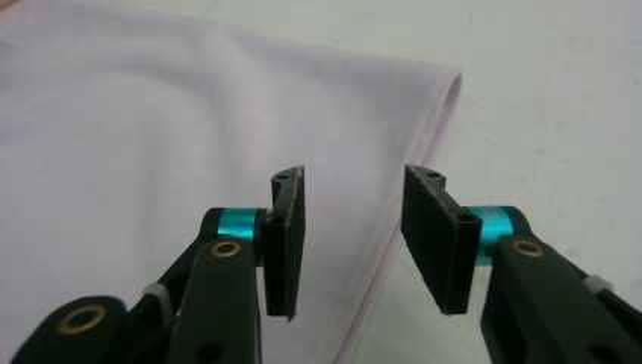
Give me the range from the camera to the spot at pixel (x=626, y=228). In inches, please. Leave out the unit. 5.2
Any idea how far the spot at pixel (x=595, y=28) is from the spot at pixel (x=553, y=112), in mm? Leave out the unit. 81
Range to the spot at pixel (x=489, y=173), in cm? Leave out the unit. 15.3
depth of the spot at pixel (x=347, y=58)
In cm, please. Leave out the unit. 20.7
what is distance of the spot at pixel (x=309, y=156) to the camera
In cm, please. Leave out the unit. 17.0
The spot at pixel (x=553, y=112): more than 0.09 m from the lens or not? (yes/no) yes
